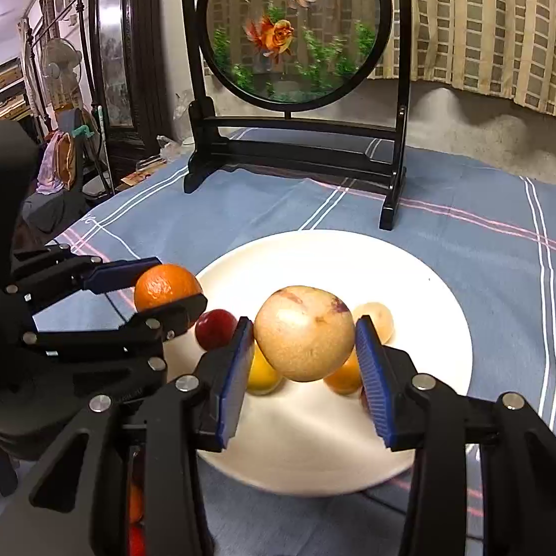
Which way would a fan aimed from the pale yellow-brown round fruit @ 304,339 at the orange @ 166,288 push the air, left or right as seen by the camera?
Left

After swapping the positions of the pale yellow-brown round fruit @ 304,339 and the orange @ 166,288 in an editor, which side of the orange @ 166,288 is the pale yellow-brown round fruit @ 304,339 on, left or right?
Left

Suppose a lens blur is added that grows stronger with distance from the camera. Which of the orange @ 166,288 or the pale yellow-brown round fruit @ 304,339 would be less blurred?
The pale yellow-brown round fruit

